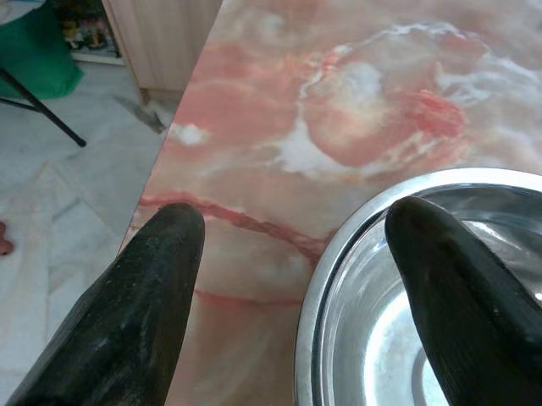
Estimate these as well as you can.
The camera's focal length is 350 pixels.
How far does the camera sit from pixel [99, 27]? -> 124.2 centimeters
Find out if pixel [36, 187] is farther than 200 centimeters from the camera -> no
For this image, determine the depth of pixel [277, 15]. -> 27.0 centimeters
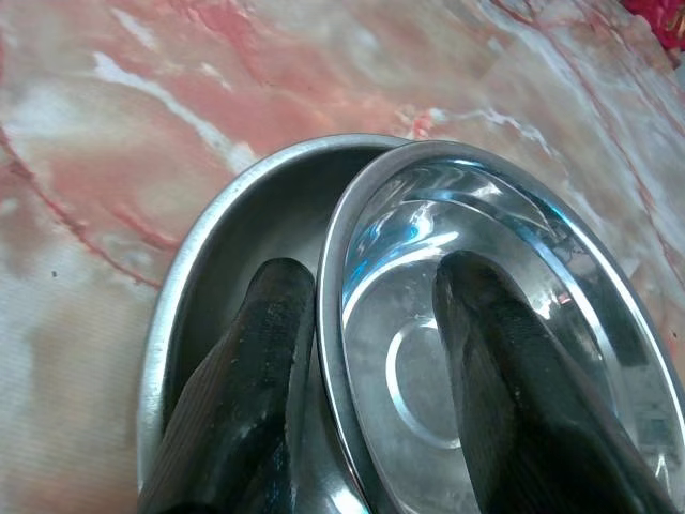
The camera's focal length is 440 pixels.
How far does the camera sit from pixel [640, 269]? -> 28.5 centimeters
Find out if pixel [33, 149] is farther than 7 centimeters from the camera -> yes
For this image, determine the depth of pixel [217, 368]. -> 6.1 centimeters
